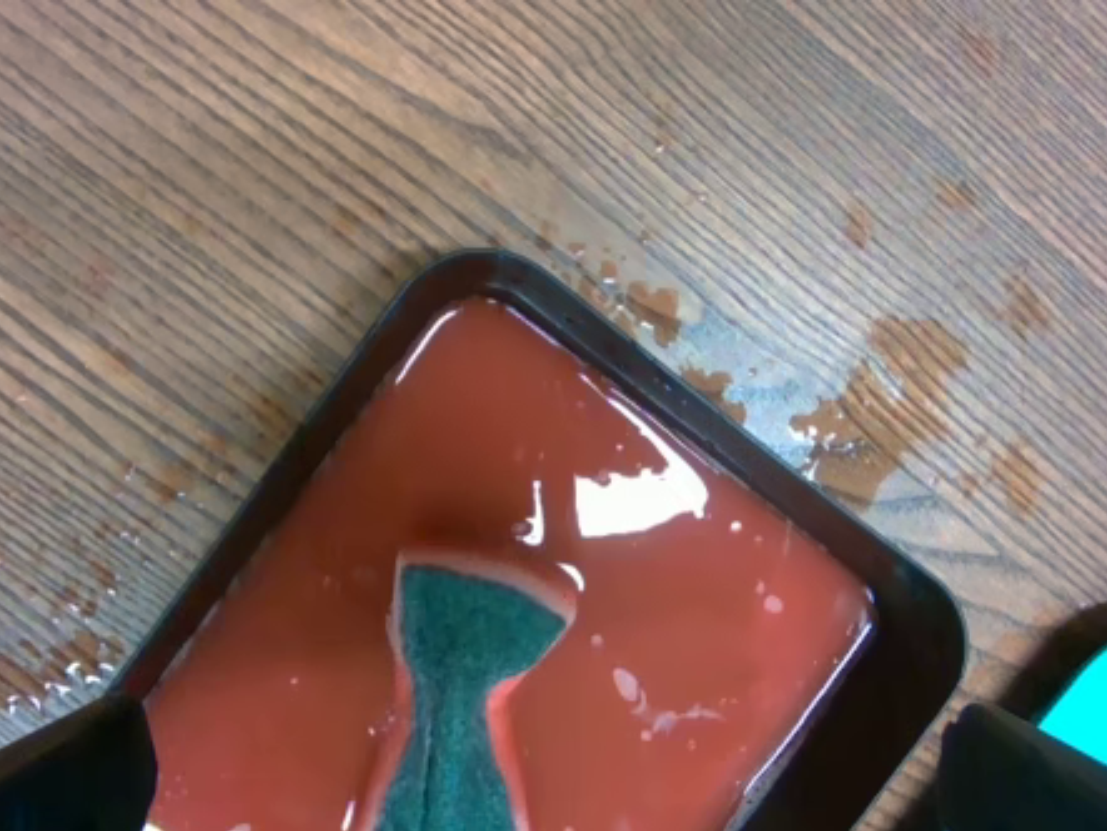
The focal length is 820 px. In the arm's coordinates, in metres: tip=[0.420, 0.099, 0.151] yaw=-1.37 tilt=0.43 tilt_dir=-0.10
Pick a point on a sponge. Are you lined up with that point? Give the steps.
Sponge: pixel (482, 614)
Where the gripper would land: (478, 538)
Gap right in the image ≈ 0.000 m
Gap up in the image ≈ -0.017 m
Image right, in the arm's axes = (cos(yaw), sin(yaw)) = (cos(-1.37), sin(-1.37)) = (0.199, -0.980)
Image up, in the arm's axes = (-sin(yaw), cos(yaw)) = (0.980, 0.199)
Move = gap right × image right + gap up × image up = 0.000 × (0.199, -0.980) + (-0.017) × (0.980, 0.199) = (-0.017, -0.003) m
New position = tip + move = (0.420, 0.099) + (-0.017, -0.003) = (0.403, 0.096) m
Distance to move = √((-0.017)² + (-0.003)²) = 0.017 m
Lined up (within 0.02 m)? 0.017 < 0.02, so yes
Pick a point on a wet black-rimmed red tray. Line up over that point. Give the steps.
Wet black-rimmed red tray: pixel (882, 704)
Where the gripper would land: (478, 538)
Gap right in the image ≈ 0.124 m
Gap up in the image ≈ -0.052 m
Image right, in the arm's axes = (cos(yaw), sin(yaw)) = (cos(-1.37), sin(-1.37)) = (0.199, -0.980)
Image up, in the arm's axes = (-sin(yaw), cos(yaw)) = (0.980, 0.199)
Move = gap right × image right + gap up × image up = 0.124 × (0.199, -0.980) + (-0.052) × (0.980, 0.199) = (-0.026, -0.132) m
New position = tip + move = (0.420, 0.099) + (-0.026, -0.132) = (0.394, -0.033) m
Distance to move = √((-0.026)² + (-0.132)²) = 0.135 m
Lined up to begin with (within 0.02 m)? 0.135 ≥ 0.02, so no
